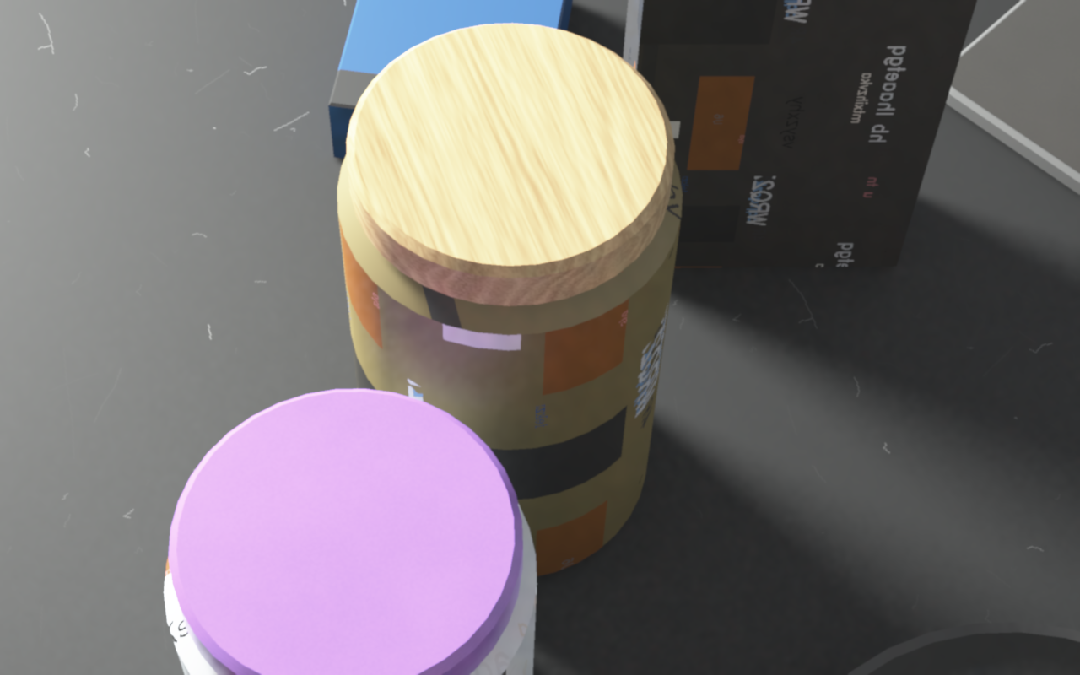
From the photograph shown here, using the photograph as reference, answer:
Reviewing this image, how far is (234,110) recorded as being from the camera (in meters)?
0.648

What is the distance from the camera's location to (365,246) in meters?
0.450

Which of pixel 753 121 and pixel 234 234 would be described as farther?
pixel 234 234

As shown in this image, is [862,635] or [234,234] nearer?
[862,635]

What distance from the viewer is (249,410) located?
0.582 metres

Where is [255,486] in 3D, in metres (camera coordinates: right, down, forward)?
(-0.066, 0.034, 0.439)

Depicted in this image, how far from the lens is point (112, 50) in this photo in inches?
26.07

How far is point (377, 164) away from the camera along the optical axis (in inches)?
17.41

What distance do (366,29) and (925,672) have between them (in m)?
0.280

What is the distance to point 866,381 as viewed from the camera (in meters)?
0.593

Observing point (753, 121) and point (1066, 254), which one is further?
point (1066, 254)

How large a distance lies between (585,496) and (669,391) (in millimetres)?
82

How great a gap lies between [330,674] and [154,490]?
0.170 meters

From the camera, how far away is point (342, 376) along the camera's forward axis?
590 mm

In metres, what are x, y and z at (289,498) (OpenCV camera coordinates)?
(-0.058, 0.037, 0.437)

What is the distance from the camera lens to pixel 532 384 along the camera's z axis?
0.459m

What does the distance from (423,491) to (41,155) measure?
10.22 inches
